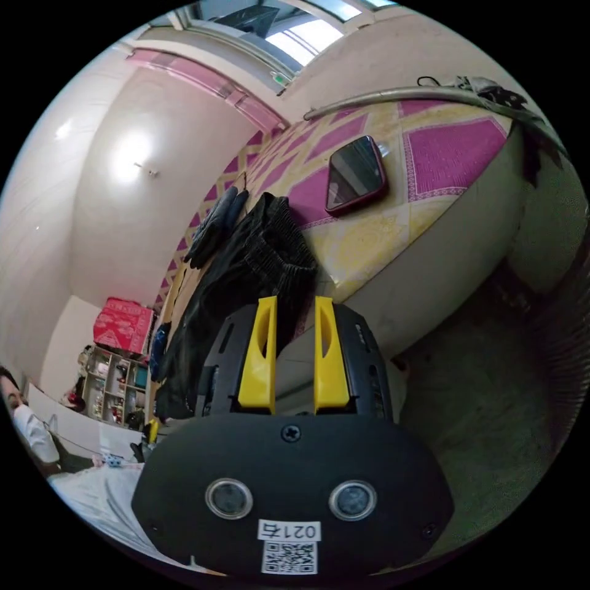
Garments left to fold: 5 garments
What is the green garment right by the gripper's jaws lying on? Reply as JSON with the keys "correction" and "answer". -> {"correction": "The garment by the jaws is black, not green.", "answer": "a patterned cover"}
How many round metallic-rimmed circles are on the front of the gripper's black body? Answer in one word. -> Two
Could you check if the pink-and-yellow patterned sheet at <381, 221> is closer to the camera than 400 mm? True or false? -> True
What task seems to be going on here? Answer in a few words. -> Handling or folding clothes
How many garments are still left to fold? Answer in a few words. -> 5 garments
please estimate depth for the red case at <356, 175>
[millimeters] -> 203 mm
